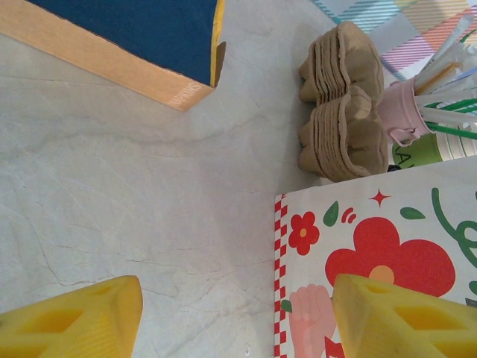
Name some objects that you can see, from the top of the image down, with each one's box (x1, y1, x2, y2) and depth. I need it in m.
- colorful checkered cloth: [312, 0, 477, 79]; 0.624 m
- wrapped drinking straw: [423, 14, 474, 69]; 0.358 m
- brown cardboard cup carrier: [299, 22, 384, 105]; 0.424 m
- wrapped drinking straw: [415, 62, 462, 95]; 0.360 m
- pink metal bucket: [378, 78, 433, 146]; 0.437 m
- brown cardboard cup carrier: [299, 87, 388, 182]; 0.334 m
- wrapped drinking straw: [415, 89, 477, 107]; 0.403 m
- wrapped drinking straw: [439, 98, 477, 113]; 0.449 m
- wrapped drinking straw: [419, 108, 477, 125]; 0.396 m
- green paper cup: [389, 133, 477, 169]; 0.504 m
- white floral box: [274, 158, 477, 358]; 0.229 m

